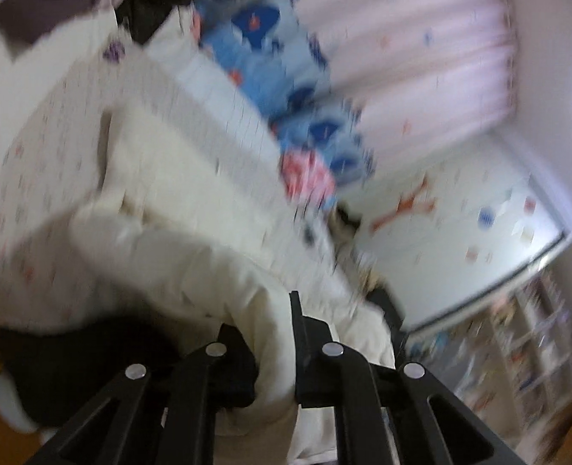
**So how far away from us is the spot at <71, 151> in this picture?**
About 23.7 cm

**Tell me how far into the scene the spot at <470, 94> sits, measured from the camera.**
About 139.8 cm

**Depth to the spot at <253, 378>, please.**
About 7.2 cm

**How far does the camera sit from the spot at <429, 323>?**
About 154.3 cm

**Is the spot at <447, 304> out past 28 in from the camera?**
Yes

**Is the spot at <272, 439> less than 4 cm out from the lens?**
No

